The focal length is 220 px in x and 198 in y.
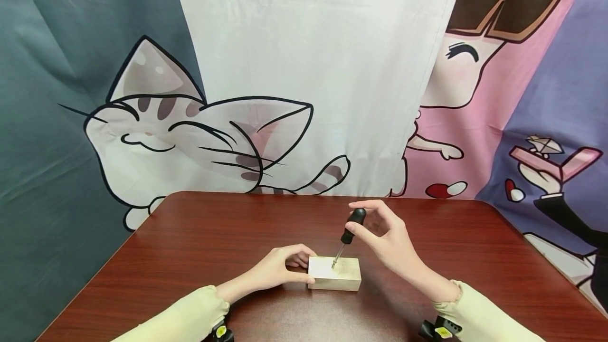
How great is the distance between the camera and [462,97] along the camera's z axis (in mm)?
496

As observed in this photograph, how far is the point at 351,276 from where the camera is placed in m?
0.42

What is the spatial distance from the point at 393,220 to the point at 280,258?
0.23 metres

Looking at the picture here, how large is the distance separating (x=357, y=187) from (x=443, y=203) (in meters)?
0.27

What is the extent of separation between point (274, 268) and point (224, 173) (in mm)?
352

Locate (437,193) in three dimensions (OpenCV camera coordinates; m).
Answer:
(0.408, 0.076, 0.683)

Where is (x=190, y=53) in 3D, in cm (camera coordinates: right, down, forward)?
(-23.3, -26.5, 44.9)

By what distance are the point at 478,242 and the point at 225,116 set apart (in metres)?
0.71

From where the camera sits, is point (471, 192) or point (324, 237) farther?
point (471, 192)

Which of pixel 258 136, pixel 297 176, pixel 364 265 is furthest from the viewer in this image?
pixel 297 176

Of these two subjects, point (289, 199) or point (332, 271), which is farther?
point (289, 199)

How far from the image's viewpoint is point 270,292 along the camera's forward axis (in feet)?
1.47

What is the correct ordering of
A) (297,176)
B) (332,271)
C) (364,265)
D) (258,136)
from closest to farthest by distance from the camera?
(332,271), (364,265), (258,136), (297,176)

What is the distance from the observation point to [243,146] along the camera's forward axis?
575mm

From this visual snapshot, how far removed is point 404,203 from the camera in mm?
696

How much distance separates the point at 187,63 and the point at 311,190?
0.47 meters

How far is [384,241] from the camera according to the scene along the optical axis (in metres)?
0.33

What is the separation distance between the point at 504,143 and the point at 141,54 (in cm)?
85.3

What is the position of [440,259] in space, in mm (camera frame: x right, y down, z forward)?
(305, 220, 498)

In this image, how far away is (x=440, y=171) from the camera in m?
0.63

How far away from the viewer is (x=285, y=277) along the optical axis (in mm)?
409

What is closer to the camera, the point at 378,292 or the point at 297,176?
the point at 378,292

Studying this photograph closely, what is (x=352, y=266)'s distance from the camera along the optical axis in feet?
1.44
